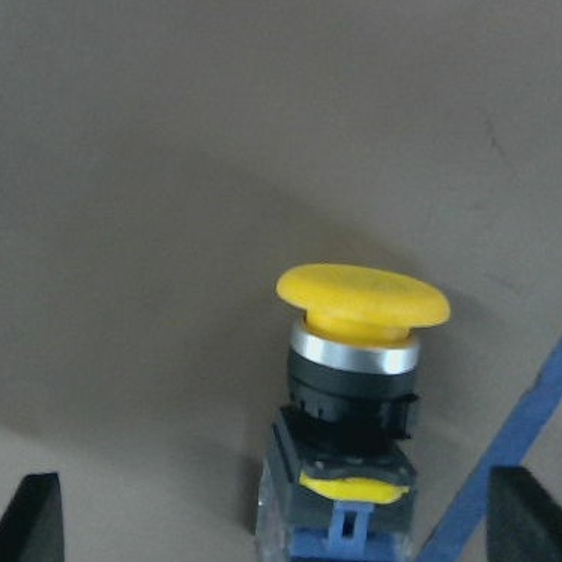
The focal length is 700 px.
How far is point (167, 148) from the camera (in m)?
0.173
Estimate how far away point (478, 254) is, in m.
0.181
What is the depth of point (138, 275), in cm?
17.7
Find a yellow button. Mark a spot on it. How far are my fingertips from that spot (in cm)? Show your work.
Where the fingertips would meet: pixel (268, 485), depth ~ 16.0 cm
Yellow button: pixel (355, 307), depth ~ 14.7 cm
Ahead = object depth - fingertip depth = 14.7 - 16.0 = -1.3 cm
Right of the fingertips ~ 1.7 cm
Down from the fingertips ~ -4.2 cm
Total distance = sqrt(ahead**2 + right**2 + down**2) = sqrt((-1.3)**2 + 1.7**2 + (-4.2)**2) = 4.7 cm
